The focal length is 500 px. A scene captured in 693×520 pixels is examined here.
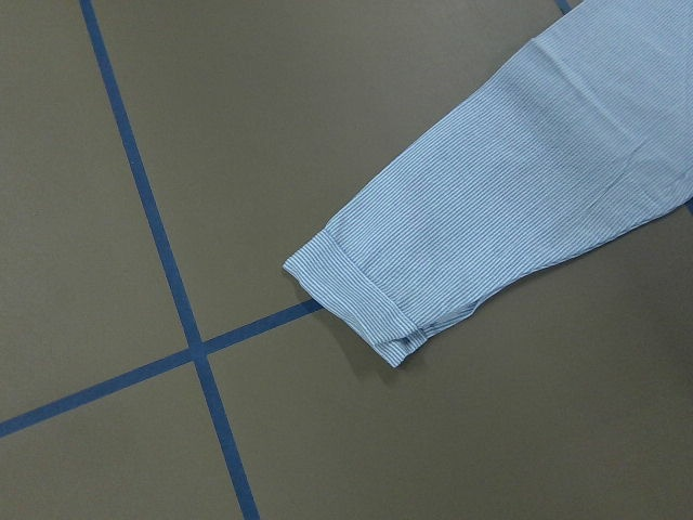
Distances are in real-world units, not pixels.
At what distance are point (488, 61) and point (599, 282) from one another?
210 mm

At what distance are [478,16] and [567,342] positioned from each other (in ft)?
0.967

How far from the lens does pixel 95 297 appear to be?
0.375m

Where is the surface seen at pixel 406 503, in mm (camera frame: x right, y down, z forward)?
(40, 161, 337)

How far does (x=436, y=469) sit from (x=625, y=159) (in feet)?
0.932

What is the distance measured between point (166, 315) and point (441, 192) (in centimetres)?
22.9

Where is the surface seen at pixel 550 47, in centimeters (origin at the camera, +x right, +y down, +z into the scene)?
(17.5, -18.6, 43.3)

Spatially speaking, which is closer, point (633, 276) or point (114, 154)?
point (633, 276)

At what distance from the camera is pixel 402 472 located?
342 mm

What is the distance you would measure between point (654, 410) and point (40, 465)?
0.427 meters

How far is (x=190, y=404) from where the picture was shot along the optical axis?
1.159ft

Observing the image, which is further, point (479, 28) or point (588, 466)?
point (479, 28)

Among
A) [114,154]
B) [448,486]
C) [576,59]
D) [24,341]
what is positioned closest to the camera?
[448,486]

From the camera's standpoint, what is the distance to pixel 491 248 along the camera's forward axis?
38.4 centimetres

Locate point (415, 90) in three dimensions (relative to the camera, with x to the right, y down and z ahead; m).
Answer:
(0.058, -0.147, 0.428)

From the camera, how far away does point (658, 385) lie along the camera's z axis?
1.177ft

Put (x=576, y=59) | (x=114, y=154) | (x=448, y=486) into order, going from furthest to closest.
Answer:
(x=576, y=59) > (x=114, y=154) > (x=448, y=486)

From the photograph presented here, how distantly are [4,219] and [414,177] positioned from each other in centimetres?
32.2

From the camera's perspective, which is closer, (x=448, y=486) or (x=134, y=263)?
(x=448, y=486)

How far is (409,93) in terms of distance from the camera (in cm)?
42.7

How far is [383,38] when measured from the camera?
0.442 meters

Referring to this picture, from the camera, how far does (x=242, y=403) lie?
0.354 meters

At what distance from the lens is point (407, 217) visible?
1.268 feet
